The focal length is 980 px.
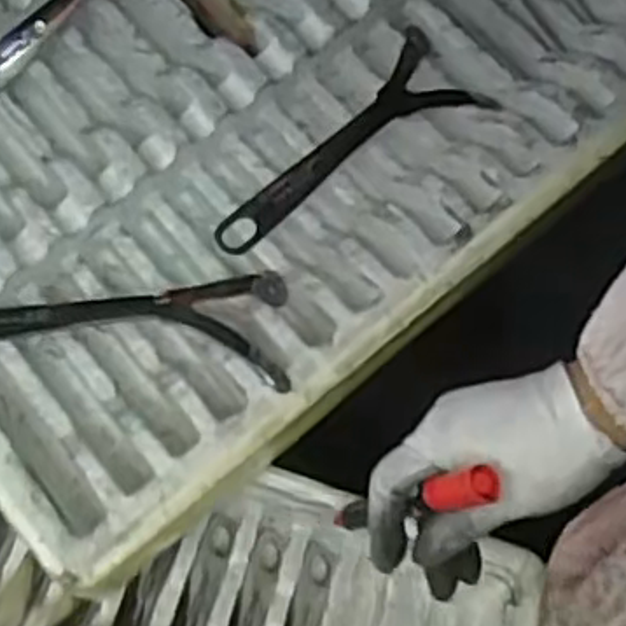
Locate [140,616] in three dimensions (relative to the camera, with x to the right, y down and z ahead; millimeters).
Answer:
(-112, 194, 642)

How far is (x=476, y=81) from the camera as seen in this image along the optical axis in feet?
2.225

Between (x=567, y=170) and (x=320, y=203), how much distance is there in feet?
0.515

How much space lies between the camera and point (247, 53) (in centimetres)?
67.0

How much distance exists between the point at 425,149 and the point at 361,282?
4.78 inches

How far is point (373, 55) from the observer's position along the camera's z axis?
70.2 centimetres

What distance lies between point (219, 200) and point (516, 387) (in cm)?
24.3

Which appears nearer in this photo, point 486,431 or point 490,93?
point 486,431

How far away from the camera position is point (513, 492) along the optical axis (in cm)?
47.9

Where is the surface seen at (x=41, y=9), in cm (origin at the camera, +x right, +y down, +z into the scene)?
(-19.2, -21.5, 66.6)

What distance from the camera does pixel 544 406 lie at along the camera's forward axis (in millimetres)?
482

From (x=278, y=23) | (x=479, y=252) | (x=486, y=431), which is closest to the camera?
(x=486, y=431)

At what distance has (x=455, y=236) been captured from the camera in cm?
61.9

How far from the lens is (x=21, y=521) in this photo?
0.550m

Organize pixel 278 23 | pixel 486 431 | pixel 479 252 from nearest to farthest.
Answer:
pixel 486 431, pixel 479 252, pixel 278 23

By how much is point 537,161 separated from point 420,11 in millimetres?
142

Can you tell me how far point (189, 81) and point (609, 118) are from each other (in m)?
0.267

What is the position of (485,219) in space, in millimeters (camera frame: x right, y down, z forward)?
(104, -58, 615)

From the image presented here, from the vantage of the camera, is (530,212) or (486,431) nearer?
(486,431)

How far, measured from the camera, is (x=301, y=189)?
2.094ft

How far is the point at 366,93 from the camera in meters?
0.685

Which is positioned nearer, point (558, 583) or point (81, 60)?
point (558, 583)

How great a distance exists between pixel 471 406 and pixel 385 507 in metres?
0.065
